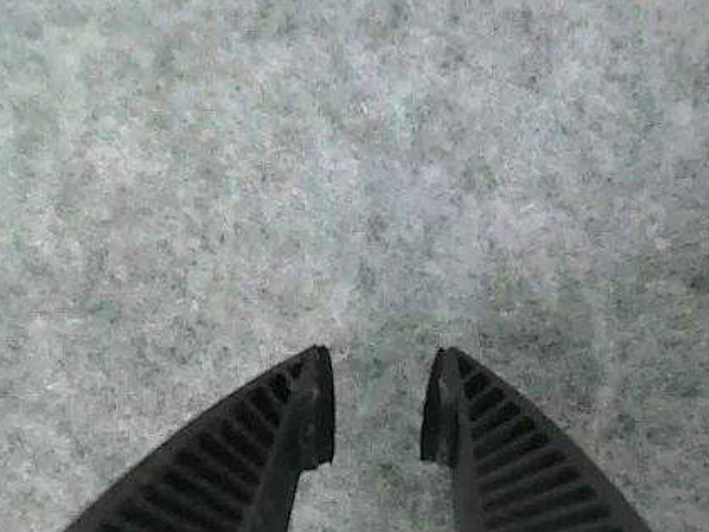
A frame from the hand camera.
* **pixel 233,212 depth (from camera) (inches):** 5.6
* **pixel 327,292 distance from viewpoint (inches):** 5.5
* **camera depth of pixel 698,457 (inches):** 5.3
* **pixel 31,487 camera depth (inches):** 5.5
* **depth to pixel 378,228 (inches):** 5.5
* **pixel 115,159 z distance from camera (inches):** 5.6
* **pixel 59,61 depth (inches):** 5.7
